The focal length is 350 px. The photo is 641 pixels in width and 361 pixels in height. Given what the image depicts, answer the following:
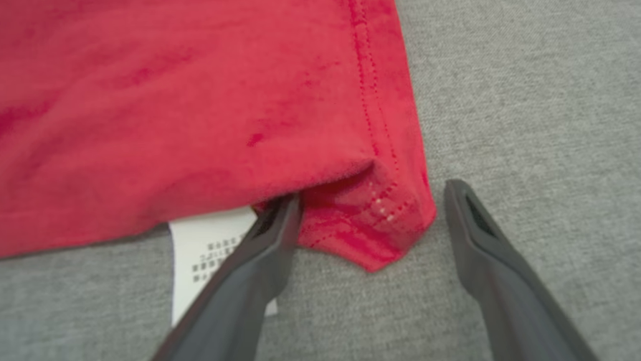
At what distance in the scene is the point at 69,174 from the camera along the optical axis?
105 mm

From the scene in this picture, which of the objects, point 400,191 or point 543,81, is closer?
point 400,191

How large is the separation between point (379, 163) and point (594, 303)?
63 mm

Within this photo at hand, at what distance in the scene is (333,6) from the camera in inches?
5.02

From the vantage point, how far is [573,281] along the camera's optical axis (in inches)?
3.28

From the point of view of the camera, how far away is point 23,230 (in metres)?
0.11

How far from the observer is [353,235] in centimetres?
9.6

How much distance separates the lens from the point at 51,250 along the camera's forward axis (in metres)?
0.11

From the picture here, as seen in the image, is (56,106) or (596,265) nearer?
(596,265)

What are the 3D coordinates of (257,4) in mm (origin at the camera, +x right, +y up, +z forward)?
(-23, 64, 128)

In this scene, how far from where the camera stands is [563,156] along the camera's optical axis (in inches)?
3.89

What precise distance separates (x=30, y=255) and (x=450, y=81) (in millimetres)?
141

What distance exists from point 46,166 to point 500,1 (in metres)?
0.17

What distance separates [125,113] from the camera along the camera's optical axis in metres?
0.11

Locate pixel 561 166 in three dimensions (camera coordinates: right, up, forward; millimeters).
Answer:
(71, 4, 97)

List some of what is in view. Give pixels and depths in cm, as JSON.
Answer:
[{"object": "white care label", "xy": [209, 250], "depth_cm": 9.8}]

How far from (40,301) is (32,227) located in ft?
0.07
